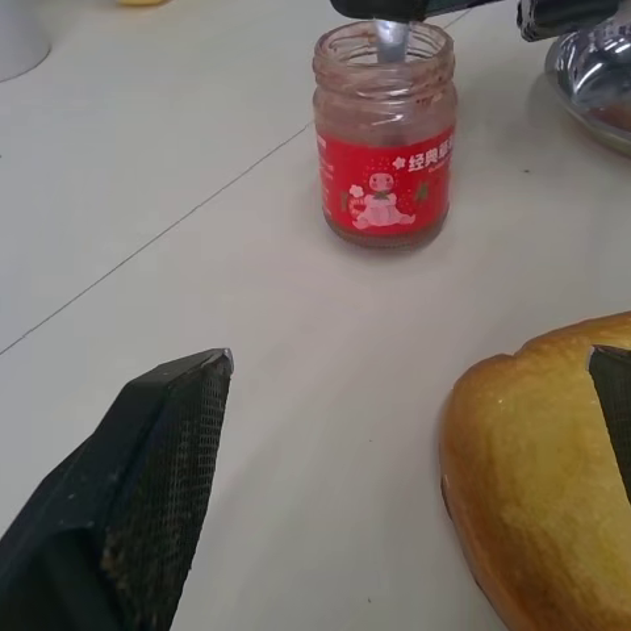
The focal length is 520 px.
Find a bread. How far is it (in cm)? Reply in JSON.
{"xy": [561, 559], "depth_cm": 13.6}
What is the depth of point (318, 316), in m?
0.217
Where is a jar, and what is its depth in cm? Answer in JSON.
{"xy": [384, 115], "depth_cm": 17.5}
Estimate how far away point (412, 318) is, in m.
0.213
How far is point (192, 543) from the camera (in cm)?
8.0
